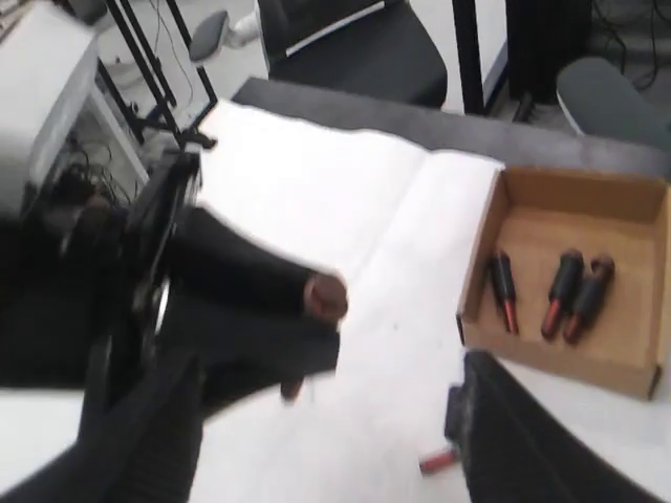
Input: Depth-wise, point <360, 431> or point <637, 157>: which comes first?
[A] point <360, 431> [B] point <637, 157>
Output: [A]
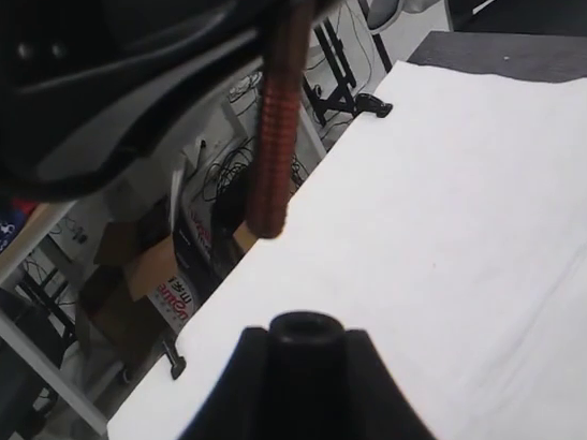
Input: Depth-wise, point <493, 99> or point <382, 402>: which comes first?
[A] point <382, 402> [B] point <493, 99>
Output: [A]
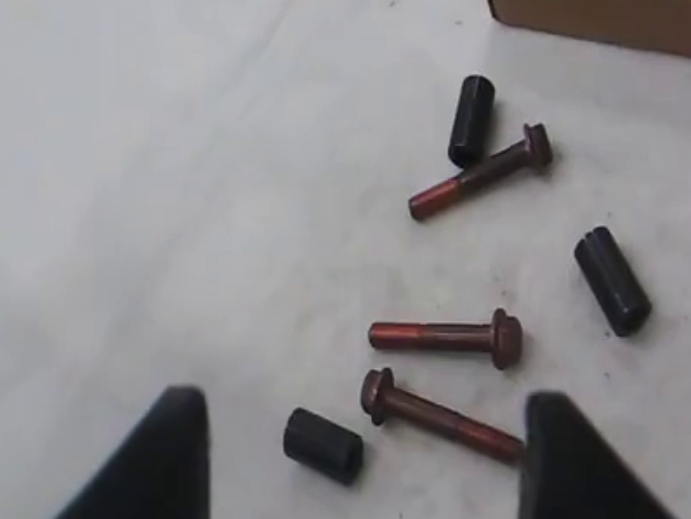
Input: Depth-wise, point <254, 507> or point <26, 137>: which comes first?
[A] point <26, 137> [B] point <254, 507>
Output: [B]
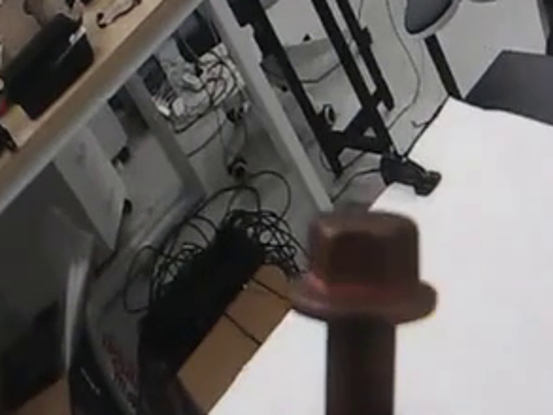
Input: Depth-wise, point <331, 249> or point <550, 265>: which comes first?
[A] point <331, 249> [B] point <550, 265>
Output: [A]
